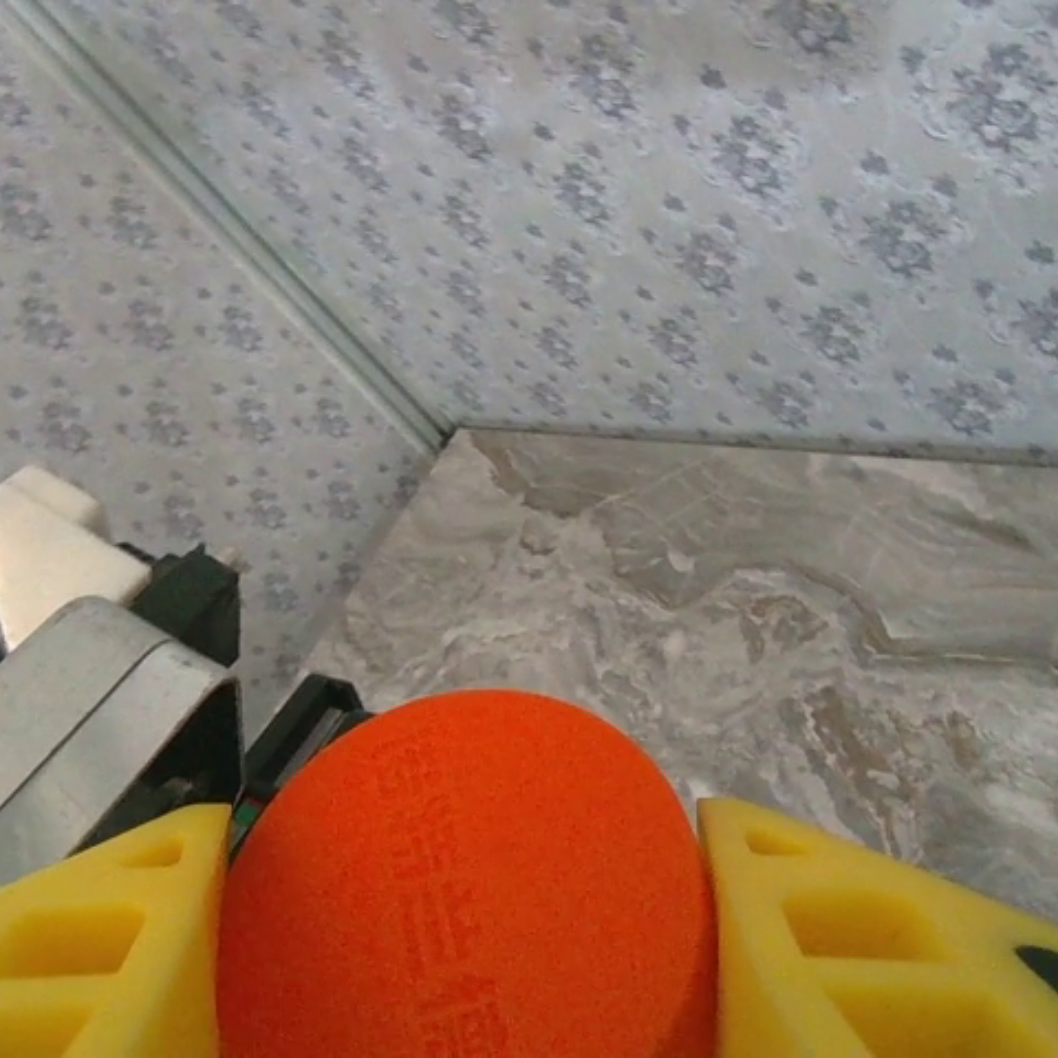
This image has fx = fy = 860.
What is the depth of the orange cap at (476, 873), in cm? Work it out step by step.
Physical size ≈ 4.6 cm
Edge pixels: (230, 873), (704, 873)
Size in the image = 704 - 230 = 474 px
Distance = focal length * physical size / size in the image = 860 * 4.6 / 474 = 8.3 cm
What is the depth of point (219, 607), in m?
0.123
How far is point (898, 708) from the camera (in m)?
0.460
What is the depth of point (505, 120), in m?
0.513
